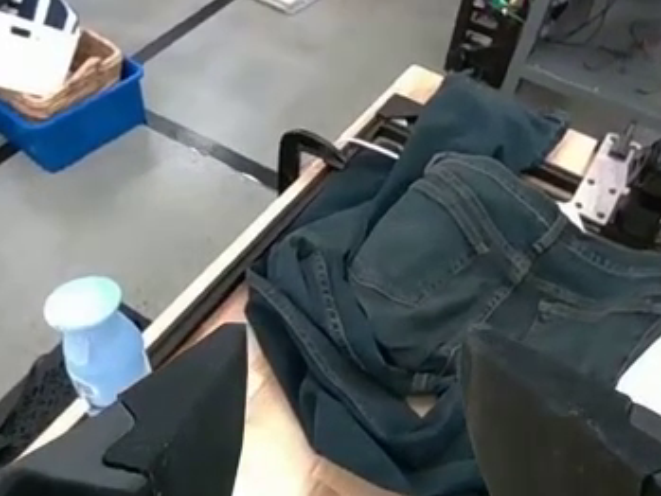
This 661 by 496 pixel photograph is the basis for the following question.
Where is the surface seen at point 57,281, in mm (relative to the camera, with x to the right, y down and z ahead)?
(-831, 101, 1823)

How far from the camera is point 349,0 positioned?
122.35 inches

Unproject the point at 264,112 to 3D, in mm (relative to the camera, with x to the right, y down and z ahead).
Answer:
(-267, -539, 2438)

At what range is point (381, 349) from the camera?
620 millimetres

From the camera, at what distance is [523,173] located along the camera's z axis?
34.63 inches

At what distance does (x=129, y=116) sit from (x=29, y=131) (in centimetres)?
39.4

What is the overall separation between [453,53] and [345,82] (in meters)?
0.477

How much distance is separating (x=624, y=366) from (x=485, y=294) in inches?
6.61

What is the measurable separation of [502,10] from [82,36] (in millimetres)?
1573

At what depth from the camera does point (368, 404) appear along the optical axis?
57.2 cm

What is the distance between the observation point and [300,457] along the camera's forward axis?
59.9cm

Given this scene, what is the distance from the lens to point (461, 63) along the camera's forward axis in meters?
2.638

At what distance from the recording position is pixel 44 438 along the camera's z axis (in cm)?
58.2

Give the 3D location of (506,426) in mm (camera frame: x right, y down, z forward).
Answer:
(25, 25, 88)

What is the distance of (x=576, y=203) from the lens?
835 millimetres

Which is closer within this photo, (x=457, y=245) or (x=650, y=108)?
(x=457, y=245)

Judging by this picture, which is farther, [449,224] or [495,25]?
[495,25]

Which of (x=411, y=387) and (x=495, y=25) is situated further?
(x=495, y=25)

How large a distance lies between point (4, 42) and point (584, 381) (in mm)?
2183

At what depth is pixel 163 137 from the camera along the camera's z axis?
2.298 metres

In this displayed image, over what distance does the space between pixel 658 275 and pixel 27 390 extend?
0.865 meters

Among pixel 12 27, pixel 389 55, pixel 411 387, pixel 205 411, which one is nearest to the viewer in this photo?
pixel 205 411

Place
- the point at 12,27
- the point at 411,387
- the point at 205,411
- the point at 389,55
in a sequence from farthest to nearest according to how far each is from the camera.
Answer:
the point at 389,55
the point at 12,27
the point at 411,387
the point at 205,411
